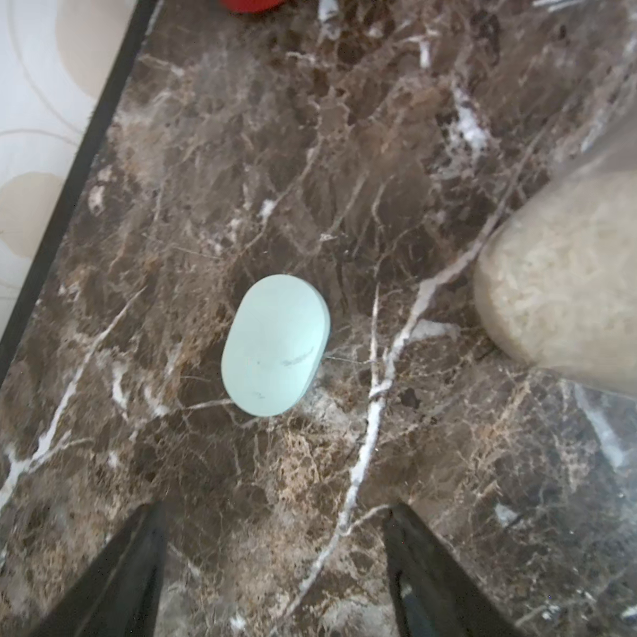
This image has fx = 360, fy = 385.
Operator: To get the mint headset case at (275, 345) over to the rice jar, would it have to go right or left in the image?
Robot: Right
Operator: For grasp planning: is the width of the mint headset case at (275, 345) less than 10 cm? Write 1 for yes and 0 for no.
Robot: 1
